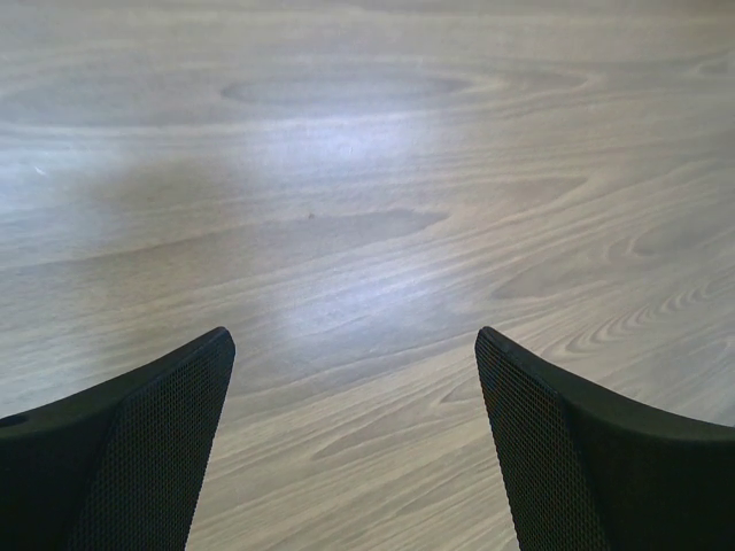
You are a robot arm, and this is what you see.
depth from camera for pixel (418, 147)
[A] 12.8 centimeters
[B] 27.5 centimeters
[B] 27.5 centimeters
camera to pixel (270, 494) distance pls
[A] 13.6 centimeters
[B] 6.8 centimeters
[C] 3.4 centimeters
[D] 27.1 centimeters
[D] 27.1 centimeters
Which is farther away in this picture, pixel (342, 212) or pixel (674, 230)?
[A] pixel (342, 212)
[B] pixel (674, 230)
[B] pixel (674, 230)
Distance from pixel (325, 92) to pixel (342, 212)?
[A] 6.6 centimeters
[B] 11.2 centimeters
[A] 6.6 centimeters
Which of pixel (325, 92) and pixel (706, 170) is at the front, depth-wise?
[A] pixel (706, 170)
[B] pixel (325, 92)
[B] pixel (325, 92)
